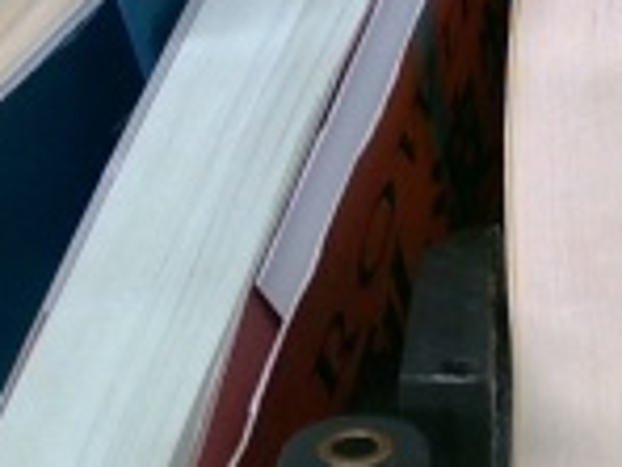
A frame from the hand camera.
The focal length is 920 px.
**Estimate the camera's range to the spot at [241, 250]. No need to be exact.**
0.09 m

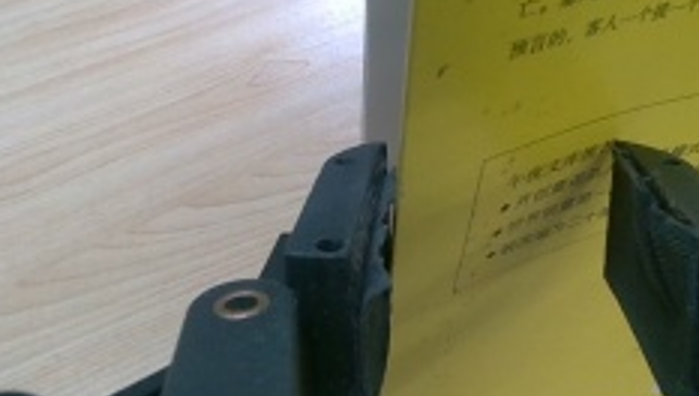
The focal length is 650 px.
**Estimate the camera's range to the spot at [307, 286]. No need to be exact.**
0.07 m

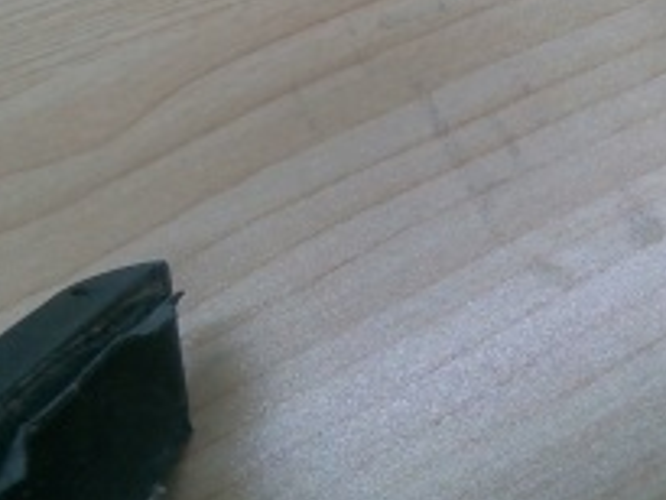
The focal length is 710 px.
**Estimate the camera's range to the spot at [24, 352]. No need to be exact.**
0.07 m

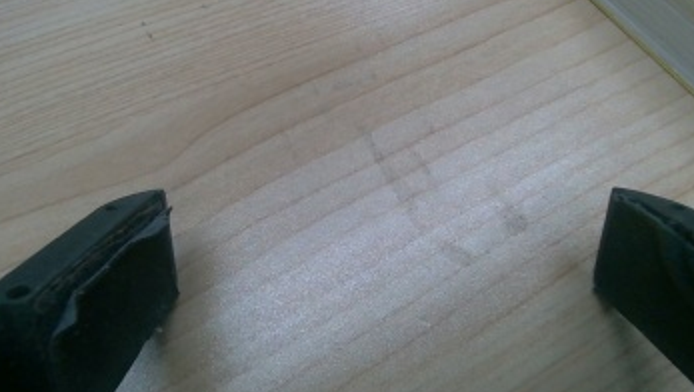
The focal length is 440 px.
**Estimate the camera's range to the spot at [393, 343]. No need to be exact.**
0.09 m

